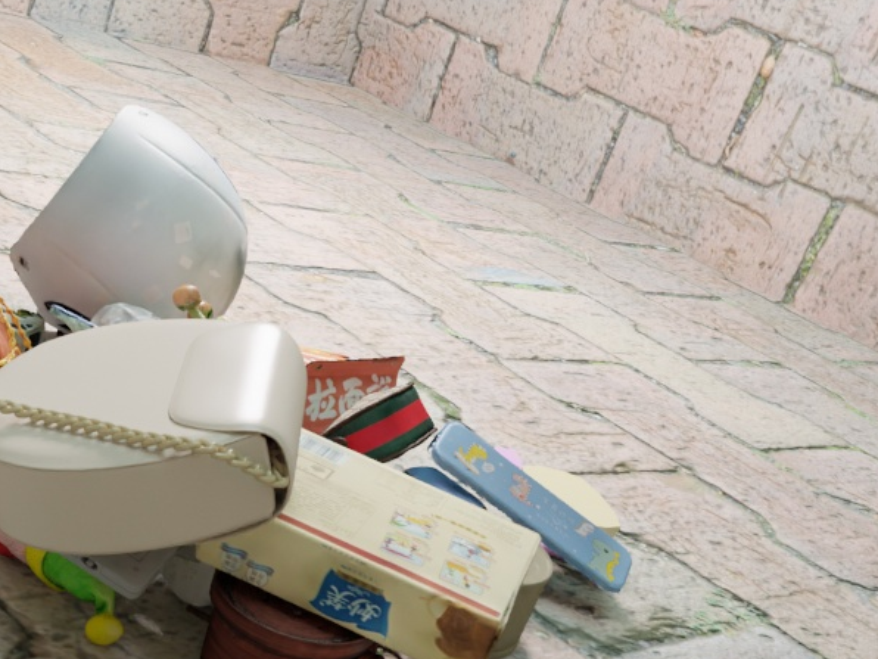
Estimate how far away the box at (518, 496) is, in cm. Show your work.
Edges: (437, 434), (627, 578)
Real span across the view ≈ 21.4 cm
Span in pixels = √((627 − 437)² + (578 − 434)²) = 238 px
Focal length ≈ 1350 px
Distance = focal length × real span / span in pixels = 1350 × 21.4 / 238 = 121.4 cm
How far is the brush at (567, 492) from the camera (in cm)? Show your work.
Edges: (502, 446), (619, 534)
Real span across the view ≈ 14.9 cm
Span in pixels = √((619 − 502)² + (534 − 446)²) = 146 px
Distance = focal length × real span / span in pixels = 1350 × 14.9 / 146 = 137.8 cm
